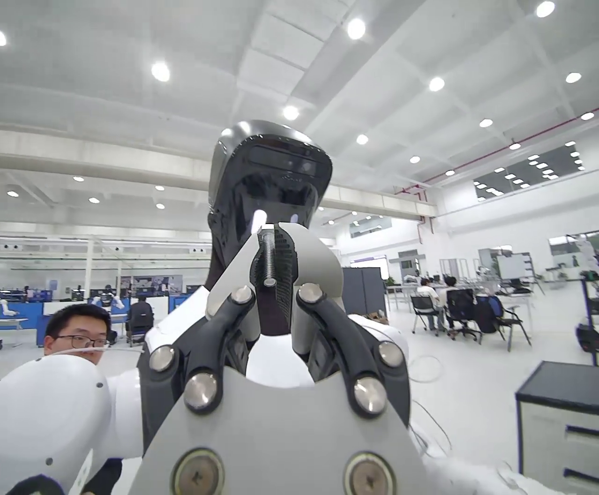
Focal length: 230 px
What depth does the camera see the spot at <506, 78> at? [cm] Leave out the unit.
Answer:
346.3
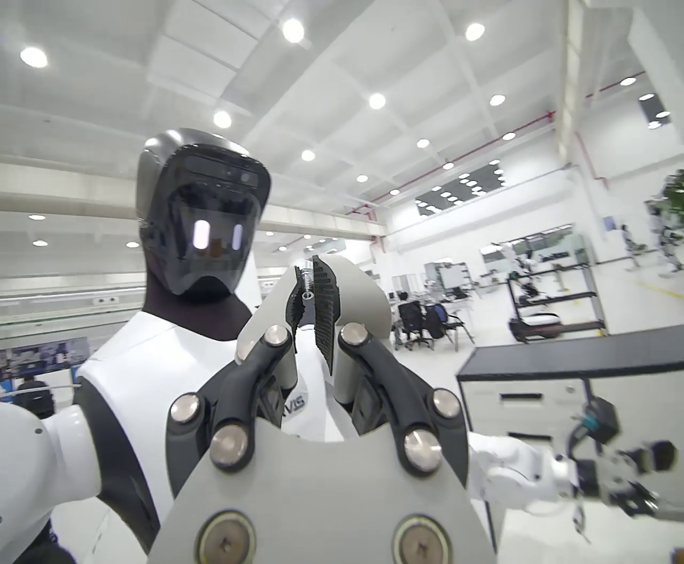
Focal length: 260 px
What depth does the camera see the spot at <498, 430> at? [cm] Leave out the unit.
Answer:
79.9
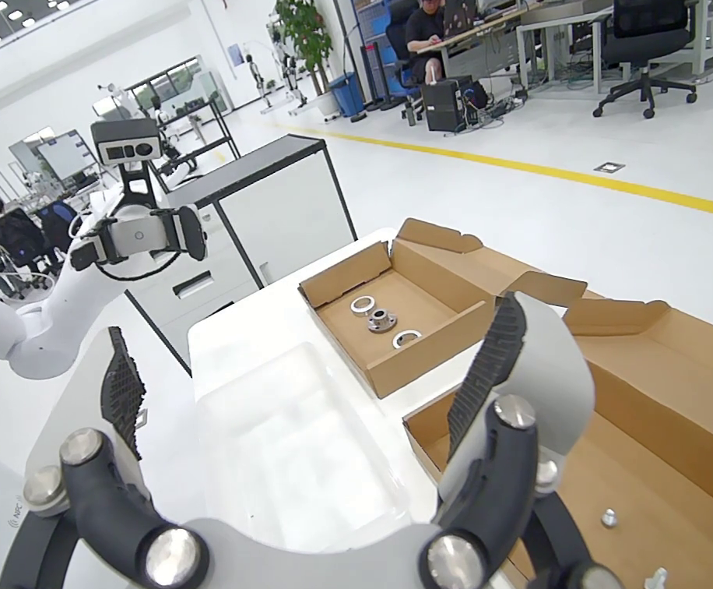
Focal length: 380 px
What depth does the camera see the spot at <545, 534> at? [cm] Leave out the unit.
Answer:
7.4
